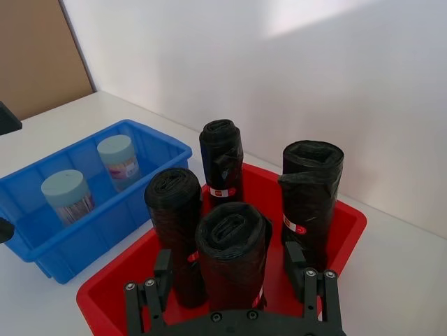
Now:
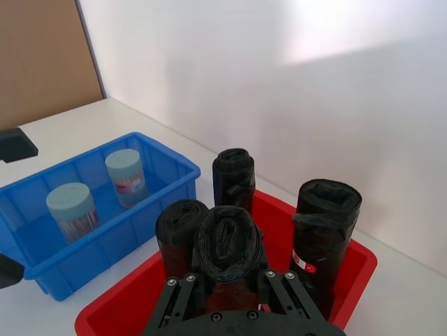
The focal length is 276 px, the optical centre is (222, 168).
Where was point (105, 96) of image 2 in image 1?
[95, 90]
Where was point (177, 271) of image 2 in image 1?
[169, 238]
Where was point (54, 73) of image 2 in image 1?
[41, 68]
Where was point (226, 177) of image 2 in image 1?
[213, 147]
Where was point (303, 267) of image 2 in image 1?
[294, 229]
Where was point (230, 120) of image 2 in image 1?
[219, 100]
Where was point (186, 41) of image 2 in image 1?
[169, 24]
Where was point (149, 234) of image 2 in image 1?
[145, 215]
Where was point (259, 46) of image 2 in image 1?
[240, 21]
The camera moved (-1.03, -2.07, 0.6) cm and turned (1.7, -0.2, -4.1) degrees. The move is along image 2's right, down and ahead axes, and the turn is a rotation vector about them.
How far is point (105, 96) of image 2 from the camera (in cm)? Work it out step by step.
Match in image 1: (95, 90)
Lens distortion: small
With the camera's turn undone = (95, 90) rotated by (-1.7, 0.2, 4.1) degrees = (103, 90)
Disparity in y = 90 − 96 = -6 px, too small to triangulate
Depth ≈ 81.3 cm
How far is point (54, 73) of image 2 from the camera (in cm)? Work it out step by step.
Match in image 1: (41, 68)
Lens distortion: small
With the camera's turn undone = (41, 68) rotated by (-1.7, 0.2, 4.1) degrees = (52, 65)
Disparity in y = 65 − 73 = -8 px, too small to triangulate
Depth ≈ 68.2 cm
